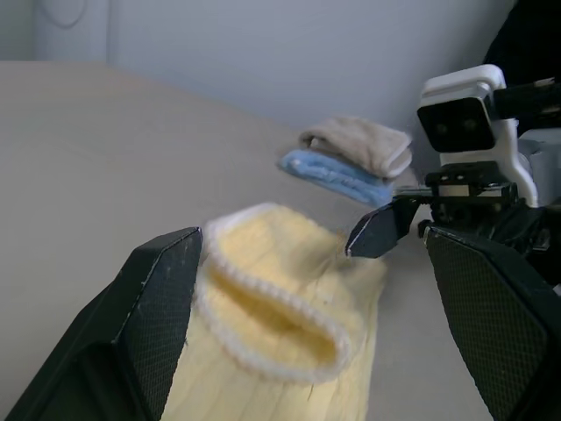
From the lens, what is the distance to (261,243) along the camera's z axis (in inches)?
8.88

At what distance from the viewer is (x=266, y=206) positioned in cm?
25.9

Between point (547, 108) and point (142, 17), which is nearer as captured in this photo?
point (547, 108)

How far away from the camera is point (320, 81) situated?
0.864 meters

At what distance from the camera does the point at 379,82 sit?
85.1cm

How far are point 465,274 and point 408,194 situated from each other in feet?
0.524

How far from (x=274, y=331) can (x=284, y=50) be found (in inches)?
32.19

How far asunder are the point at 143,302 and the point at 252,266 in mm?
144

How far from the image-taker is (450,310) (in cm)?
9.0

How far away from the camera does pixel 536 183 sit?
0.822 feet

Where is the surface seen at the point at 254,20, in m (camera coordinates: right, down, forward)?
(-0.065, -0.474, 0.850)

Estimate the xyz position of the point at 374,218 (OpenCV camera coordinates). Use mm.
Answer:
(58, 4, 215)

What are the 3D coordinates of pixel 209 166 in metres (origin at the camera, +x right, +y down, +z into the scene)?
(-0.091, -0.058, 0.440)

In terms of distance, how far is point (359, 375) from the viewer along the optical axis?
0.624ft

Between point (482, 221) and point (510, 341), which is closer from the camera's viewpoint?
point (510, 341)

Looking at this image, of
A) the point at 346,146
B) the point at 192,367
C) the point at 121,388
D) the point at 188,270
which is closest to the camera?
the point at 121,388

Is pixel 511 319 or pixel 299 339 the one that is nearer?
pixel 511 319

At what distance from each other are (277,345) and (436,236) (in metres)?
0.115

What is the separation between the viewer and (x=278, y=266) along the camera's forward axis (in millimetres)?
219

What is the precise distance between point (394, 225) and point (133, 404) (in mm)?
196

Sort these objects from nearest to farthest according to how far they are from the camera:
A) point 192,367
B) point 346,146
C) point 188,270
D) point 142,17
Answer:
point 188,270 < point 192,367 < point 346,146 < point 142,17

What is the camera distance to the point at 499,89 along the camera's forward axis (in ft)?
0.632
